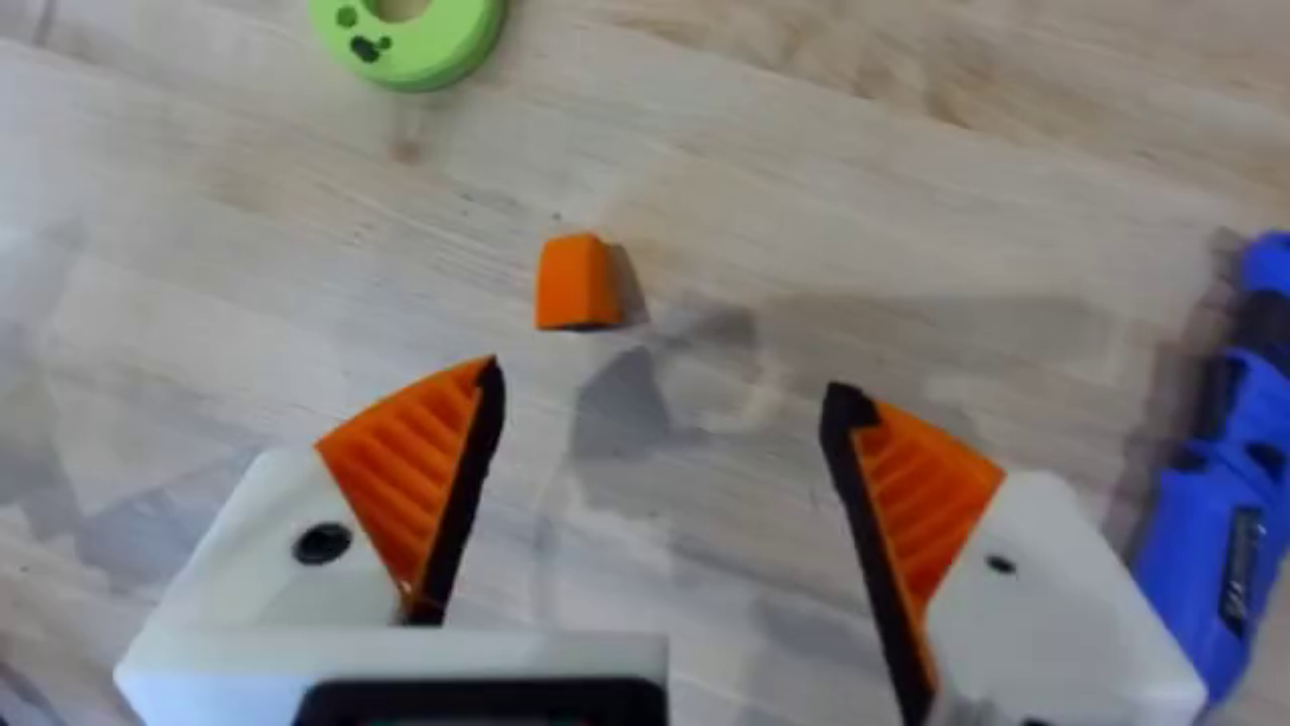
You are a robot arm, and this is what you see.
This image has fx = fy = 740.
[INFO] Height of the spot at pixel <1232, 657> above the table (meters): 0.041
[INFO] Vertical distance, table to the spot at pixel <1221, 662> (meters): 0.042
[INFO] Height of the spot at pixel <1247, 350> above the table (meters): 0.029
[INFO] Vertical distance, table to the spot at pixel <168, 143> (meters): 0.000
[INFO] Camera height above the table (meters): 0.343
